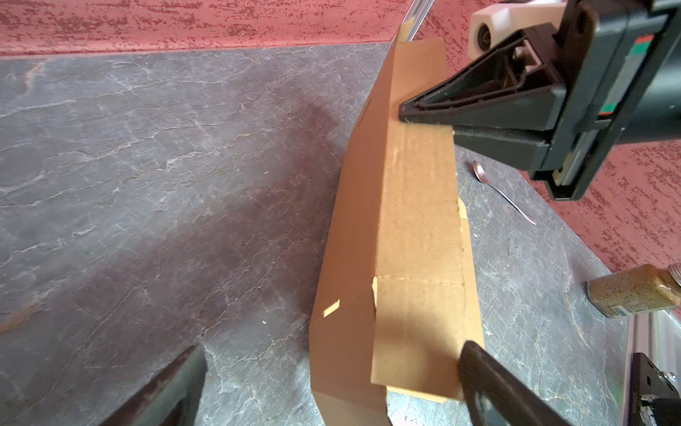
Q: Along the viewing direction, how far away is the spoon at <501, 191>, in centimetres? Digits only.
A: 51.1
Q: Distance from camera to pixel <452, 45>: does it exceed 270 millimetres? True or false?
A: true
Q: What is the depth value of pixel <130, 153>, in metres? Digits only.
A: 0.255
